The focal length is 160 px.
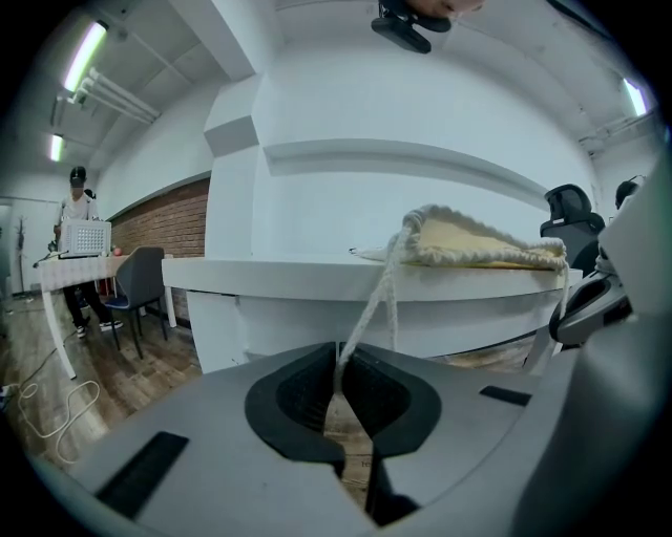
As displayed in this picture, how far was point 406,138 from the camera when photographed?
81.5 cm

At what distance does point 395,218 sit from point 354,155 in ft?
1.778

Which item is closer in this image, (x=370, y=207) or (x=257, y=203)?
(x=257, y=203)

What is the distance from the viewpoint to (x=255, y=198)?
90.6 centimetres

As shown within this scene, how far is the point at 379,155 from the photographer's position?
981 mm

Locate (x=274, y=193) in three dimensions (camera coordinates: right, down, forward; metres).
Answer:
(-0.430, -0.528, 1.070)

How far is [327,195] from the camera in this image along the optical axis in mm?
1043

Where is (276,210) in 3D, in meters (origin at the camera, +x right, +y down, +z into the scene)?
(-0.410, -0.399, 1.082)

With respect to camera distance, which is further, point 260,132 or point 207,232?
point 207,232

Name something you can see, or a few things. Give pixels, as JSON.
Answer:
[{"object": "white drawstring", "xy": [373, 301]}, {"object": "bag", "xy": [473, 236]}]

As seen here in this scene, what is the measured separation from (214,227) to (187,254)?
25.74 inches

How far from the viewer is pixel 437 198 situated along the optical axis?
97.3 cm

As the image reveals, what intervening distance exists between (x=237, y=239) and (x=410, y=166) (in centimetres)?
129.1

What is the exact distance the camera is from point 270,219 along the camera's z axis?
3.524 feet

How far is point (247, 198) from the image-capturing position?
89.4 centimetres

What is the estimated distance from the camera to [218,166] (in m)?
0.900

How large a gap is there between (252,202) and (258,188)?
4.77 inches
